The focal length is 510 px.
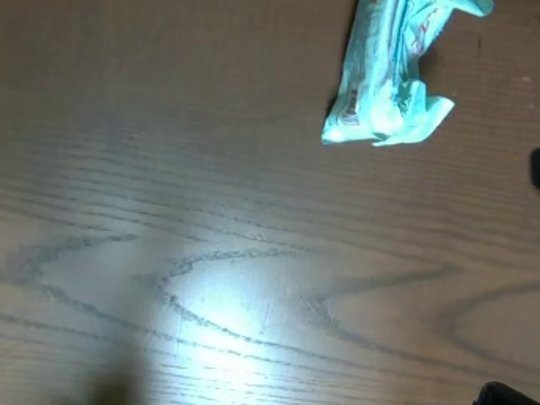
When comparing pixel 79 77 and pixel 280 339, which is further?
pixel 280 339

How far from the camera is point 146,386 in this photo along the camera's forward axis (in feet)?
1.209

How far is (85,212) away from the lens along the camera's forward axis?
1.075 ft

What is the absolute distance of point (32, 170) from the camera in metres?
0.317

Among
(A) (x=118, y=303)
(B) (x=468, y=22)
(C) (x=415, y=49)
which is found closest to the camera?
(C) (x=415, y=49)

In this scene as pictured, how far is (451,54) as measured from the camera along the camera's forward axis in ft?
1.052

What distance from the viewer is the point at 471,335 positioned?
1.242ft

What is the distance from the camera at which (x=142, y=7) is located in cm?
29.7

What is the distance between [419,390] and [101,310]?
245mm

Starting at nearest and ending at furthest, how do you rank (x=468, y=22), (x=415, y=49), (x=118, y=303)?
(x=415, y=49), (x=468, y=22), (x=118, y=303)

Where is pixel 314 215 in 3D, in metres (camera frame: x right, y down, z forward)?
(0.029, 0.009, 0.342)

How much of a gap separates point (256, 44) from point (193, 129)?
63mm

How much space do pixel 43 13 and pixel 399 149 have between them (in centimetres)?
23.2

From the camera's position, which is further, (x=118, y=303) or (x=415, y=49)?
(x=118, y=303)

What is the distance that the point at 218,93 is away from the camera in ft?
1.031

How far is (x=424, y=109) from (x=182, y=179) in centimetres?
15.0

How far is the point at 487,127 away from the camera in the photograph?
1.102ft

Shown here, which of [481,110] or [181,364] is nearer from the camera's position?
[481,110]

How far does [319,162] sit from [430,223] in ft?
0.288

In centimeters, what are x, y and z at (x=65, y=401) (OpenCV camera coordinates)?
(-15.6, 15.1, 36.6)

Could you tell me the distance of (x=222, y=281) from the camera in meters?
0.350

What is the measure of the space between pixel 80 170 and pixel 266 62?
0.441 ft

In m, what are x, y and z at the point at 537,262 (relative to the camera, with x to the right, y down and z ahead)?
(0.183, 0.042, 0.366)
